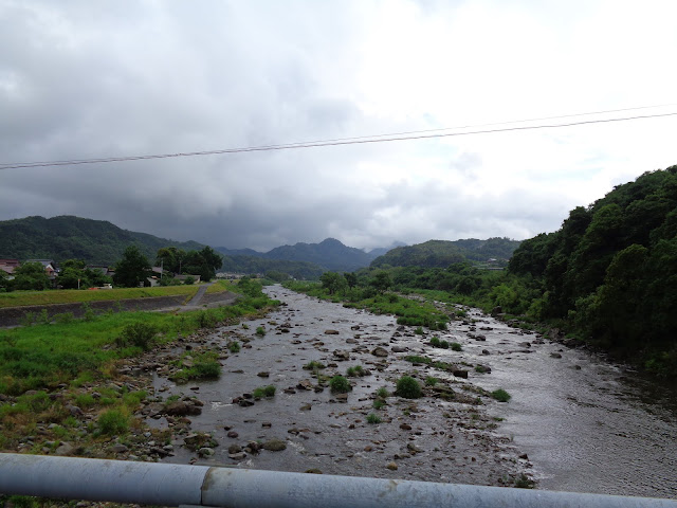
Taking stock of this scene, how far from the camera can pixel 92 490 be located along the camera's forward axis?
5.64 feet

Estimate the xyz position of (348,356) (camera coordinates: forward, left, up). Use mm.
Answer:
(25156, -689, -6997)

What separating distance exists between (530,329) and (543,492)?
42.9m

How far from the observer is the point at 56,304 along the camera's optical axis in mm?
33656

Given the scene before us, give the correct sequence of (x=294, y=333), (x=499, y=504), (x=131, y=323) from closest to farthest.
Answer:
(x=499, y=504) → (x=131, y=323) → (x=294, y=333)

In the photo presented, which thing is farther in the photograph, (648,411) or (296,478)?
(648,411)

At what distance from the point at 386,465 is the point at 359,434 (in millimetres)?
2271

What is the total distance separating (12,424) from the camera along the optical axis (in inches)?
430

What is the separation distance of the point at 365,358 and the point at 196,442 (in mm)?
14882

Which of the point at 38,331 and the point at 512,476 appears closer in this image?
the point at 512,476

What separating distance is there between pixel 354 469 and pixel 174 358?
51.8ft

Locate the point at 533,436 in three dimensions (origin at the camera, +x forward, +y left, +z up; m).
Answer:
(13.42, -7.14, -6.67)

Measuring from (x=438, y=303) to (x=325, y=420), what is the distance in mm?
57761

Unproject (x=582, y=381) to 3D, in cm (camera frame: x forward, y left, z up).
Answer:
(2031, -1349, -705)

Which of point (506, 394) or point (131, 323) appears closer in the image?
point (506, 394)

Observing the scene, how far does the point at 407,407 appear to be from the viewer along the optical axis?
15711mm

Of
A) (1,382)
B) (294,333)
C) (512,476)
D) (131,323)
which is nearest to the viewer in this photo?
(512,476)

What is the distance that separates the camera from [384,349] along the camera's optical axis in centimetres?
2755

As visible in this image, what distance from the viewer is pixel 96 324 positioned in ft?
84.4

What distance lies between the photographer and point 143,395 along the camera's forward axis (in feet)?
50.8

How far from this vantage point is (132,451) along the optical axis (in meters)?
10.4

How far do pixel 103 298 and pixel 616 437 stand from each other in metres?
43.7

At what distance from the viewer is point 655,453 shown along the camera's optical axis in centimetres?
1208
